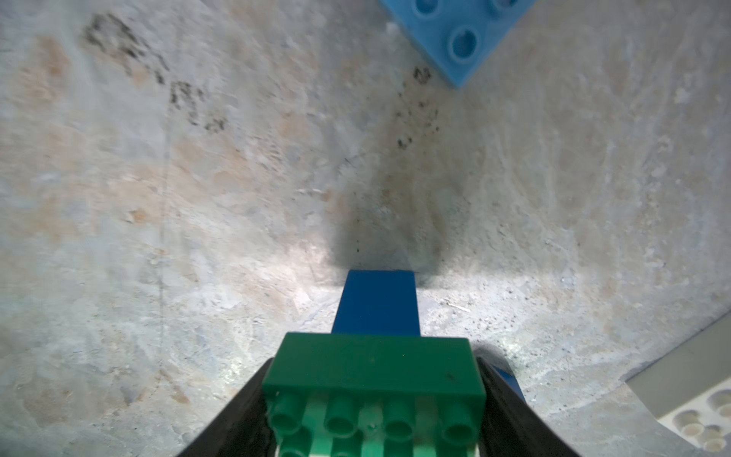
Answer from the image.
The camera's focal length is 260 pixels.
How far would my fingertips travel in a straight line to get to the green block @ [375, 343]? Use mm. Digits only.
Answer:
25
